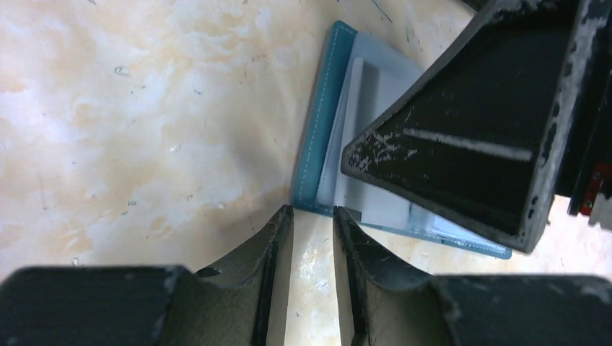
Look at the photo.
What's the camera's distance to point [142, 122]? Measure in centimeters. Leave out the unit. 13.0
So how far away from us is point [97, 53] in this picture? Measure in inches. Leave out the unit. 4.9
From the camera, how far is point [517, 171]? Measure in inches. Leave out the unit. 3.4
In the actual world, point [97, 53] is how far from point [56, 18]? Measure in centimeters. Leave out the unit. 1.8
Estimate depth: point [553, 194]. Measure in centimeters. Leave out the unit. 8.2
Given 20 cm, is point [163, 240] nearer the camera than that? yes
